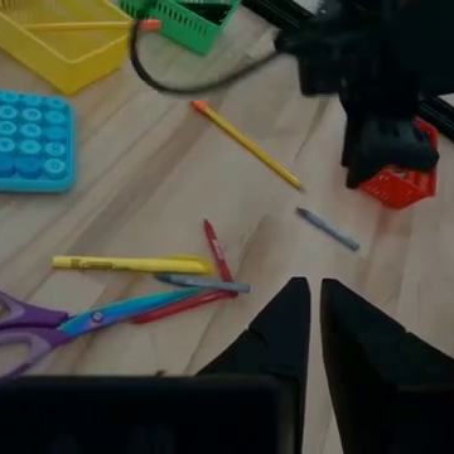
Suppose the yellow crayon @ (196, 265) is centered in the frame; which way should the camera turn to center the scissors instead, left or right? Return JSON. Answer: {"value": "left"}
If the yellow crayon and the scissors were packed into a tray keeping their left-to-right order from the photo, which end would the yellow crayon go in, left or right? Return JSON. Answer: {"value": "right"}
